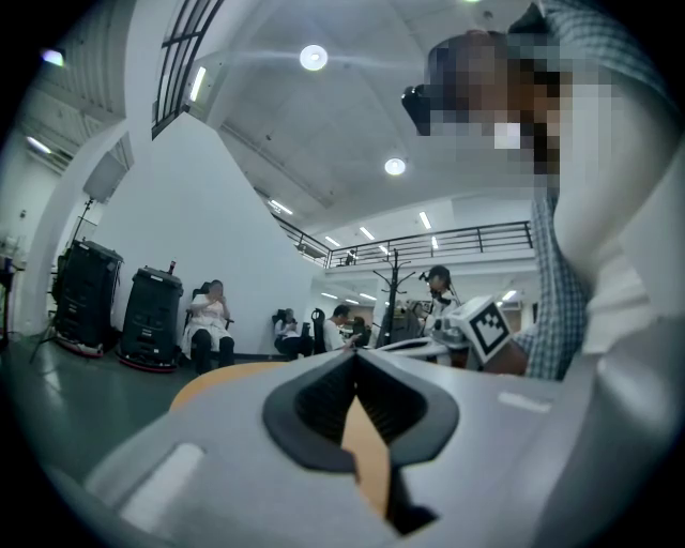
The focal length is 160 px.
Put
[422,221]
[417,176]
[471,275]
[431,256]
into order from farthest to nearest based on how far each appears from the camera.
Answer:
1. [422,221]
2. [417,176]
3. [431,256]
4. [471,275]

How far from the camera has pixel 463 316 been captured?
0.171 m

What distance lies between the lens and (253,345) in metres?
2.209

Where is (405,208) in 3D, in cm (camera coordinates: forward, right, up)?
(453.9, 173.9, 191.6)

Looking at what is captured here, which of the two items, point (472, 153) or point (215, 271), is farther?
point (472, 153)

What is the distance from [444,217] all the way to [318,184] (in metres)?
4.842

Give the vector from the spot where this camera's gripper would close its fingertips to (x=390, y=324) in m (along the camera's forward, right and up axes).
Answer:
(1.064, 0.317, -0.355)

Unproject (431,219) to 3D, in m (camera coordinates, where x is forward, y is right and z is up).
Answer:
(5.682, 3.265, 1.999)

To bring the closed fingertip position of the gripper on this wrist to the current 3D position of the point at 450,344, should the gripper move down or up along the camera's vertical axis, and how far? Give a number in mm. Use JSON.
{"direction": "down", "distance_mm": 37}

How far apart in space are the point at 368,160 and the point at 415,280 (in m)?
3.761

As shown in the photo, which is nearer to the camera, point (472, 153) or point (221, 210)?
point (221, 210)

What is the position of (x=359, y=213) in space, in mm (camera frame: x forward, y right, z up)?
(5425, 404, 2024)

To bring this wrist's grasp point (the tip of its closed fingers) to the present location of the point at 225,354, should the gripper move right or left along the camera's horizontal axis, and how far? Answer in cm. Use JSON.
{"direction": "left", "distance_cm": 134.9}

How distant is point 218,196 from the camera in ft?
6.478

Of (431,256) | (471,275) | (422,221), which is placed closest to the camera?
(471,275)

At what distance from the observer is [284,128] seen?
3.517m

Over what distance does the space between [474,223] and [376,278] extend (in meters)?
2.996

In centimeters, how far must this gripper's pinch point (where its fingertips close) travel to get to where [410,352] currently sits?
11.9

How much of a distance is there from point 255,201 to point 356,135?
3.252 metres

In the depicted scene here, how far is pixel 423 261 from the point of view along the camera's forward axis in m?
3.522

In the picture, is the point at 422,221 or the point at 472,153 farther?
the point at 422,221

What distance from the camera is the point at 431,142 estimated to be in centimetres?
326.6

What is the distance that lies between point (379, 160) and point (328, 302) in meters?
5.950

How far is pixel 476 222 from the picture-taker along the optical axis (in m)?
3.364

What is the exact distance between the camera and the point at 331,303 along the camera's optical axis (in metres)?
7.425

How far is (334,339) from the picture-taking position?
5.439ft

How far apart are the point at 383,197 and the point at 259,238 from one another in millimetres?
4043
